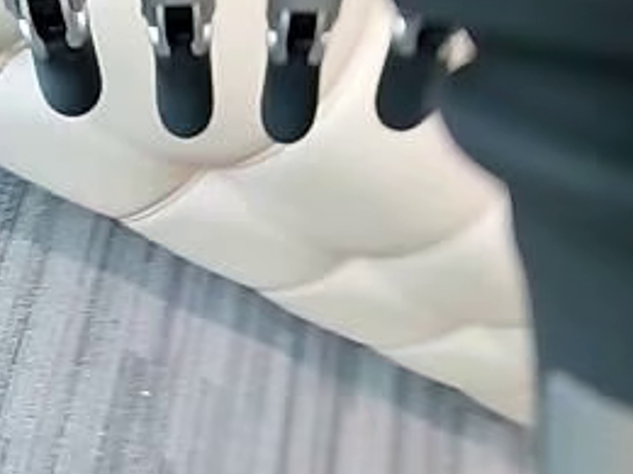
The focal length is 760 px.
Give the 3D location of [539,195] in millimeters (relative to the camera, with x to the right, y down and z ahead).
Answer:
(20, -4, 69)

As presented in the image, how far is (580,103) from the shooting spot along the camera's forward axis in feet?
0.205

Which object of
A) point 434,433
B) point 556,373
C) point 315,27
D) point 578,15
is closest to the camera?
point 578,15

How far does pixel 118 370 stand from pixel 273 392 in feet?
0.640

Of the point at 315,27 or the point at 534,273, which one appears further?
the point at 315,27

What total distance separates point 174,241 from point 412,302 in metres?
0.260

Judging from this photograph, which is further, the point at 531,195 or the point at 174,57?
the point at 174,57

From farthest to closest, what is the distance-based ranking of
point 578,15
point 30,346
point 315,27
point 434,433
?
point 434,433 > point 30,346 > point 315,27 > point 578,15

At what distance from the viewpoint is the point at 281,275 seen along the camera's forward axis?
0.786 meters

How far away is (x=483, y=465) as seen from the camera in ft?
3.564

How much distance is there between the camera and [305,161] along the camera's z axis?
598 millimetres

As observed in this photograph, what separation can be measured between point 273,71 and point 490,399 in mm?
953

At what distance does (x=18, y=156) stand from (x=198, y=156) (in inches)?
6.67

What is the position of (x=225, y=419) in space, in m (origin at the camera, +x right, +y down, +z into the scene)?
(-0.098, 0.194, 0.804)

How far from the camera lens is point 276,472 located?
835 millimetres

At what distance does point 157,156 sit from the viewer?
0.625 m

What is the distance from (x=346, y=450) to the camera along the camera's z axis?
3.000 ft

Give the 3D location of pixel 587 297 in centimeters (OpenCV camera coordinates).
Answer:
(2.5, 0.6, 7.0)

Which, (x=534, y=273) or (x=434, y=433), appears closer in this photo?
(x=534, y=273)

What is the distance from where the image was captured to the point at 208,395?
796 millimetres

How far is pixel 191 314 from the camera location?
0.803 m

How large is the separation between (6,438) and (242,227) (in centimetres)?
27.8
